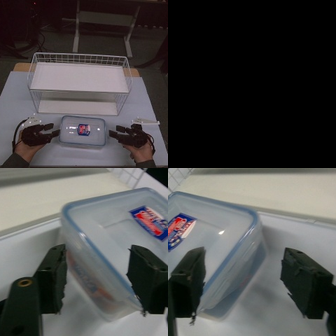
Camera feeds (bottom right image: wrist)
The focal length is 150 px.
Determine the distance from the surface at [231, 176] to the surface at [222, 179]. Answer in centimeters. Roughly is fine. about 2 centimeters
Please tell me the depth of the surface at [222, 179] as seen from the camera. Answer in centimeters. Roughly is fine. about 32 centimeters
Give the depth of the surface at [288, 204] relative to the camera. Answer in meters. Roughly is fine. about 0.23 meters
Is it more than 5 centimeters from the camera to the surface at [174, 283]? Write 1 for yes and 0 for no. 1
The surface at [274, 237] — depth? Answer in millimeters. about 217 millimeters
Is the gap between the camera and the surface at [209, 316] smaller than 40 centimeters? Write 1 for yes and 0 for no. 1
